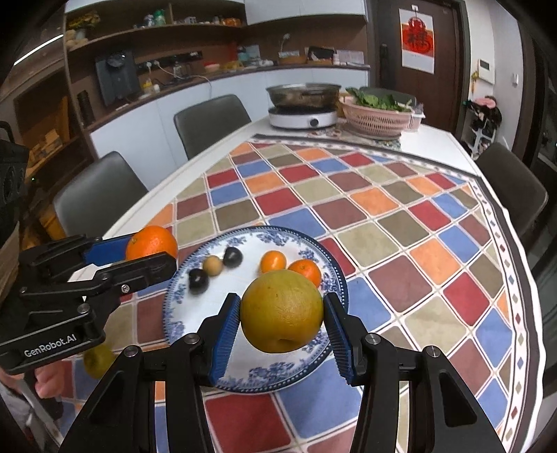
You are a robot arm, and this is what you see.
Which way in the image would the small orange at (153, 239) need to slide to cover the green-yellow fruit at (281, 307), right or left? right
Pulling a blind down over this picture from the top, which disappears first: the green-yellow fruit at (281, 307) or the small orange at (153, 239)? the small orange
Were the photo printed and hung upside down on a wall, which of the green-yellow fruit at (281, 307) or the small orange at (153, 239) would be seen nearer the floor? the small orange
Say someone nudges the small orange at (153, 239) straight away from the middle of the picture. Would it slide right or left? left
